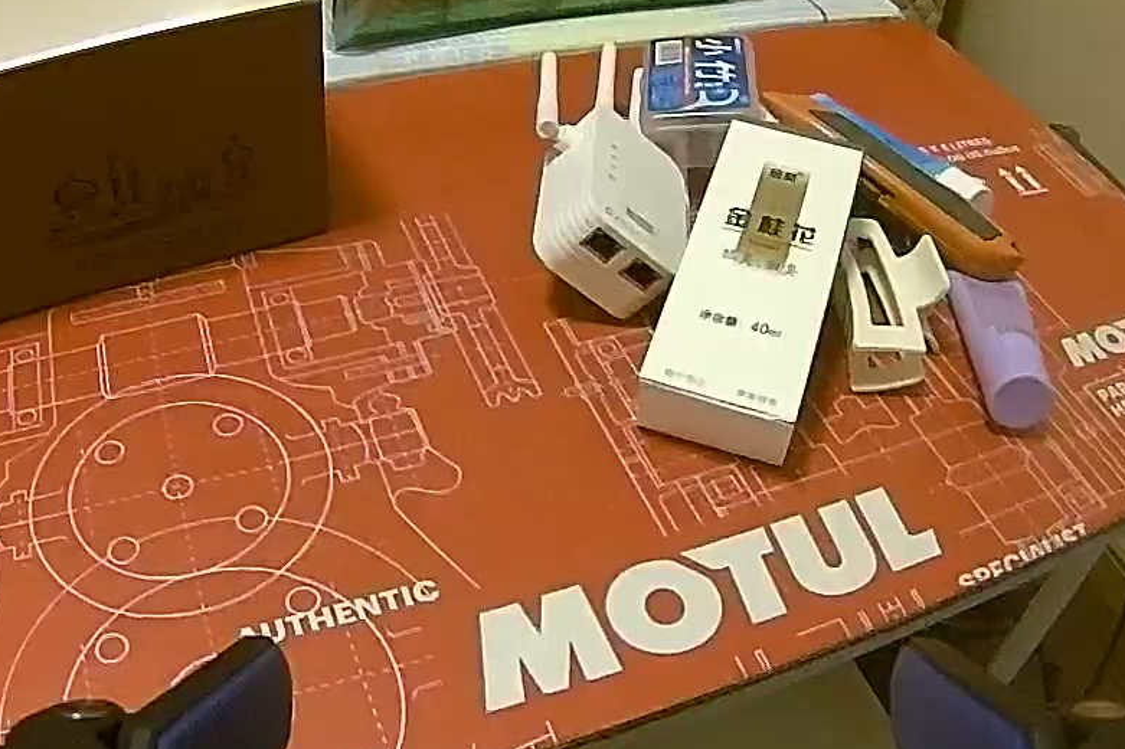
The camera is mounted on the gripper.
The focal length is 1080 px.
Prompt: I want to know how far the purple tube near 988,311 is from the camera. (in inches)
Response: approximately 17.7 in

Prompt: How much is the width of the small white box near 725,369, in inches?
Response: approximately 2.3 in

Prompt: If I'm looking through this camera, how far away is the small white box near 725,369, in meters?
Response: approximately 0.385 m

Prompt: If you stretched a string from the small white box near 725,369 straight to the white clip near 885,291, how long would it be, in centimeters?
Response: approximately 11.0 cm

